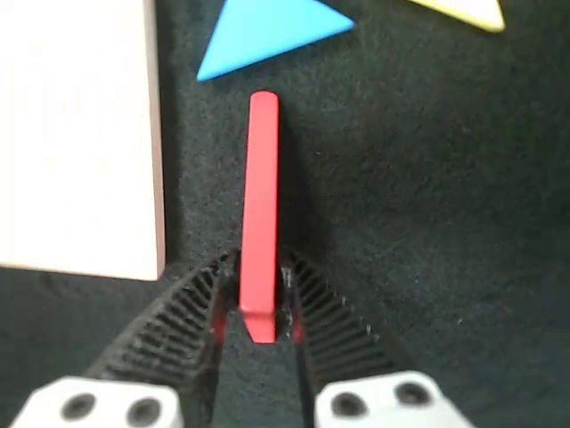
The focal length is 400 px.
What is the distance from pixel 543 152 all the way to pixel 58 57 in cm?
15.5

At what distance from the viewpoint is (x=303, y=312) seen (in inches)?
3.96

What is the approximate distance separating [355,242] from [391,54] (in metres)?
0.062

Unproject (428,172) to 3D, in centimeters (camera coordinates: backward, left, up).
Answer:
(-13.3, -4.9, 1.1)

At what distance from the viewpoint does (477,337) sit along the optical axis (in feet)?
0.500

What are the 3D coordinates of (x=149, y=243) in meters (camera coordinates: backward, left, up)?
(-0.143, 0.046, -0.013)

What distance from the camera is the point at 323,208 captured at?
140 mm

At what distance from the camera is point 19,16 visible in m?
0.123

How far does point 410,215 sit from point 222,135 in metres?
0.069

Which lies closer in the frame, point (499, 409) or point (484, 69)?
point (484, 69)

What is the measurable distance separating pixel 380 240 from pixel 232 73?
7.5 centimetres

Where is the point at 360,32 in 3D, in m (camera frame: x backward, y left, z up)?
(-0.120, -0.024, 0.052)

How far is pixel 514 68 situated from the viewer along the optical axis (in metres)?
0.120

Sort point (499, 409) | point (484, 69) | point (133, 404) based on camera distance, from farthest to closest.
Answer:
point (499, 409), point (484, 69), point (133, 404)

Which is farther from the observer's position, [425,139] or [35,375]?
[35,375]

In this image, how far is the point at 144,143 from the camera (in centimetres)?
12.9

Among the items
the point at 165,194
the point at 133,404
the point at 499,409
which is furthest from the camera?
the point at 499,409

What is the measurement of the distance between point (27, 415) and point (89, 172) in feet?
0.284

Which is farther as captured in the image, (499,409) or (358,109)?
(499,409)

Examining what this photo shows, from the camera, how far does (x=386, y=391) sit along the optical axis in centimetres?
7.6

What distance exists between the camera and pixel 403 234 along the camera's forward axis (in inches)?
5.53

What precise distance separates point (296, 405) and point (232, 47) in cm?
14.1

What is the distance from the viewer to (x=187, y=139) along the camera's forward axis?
136 millimetres
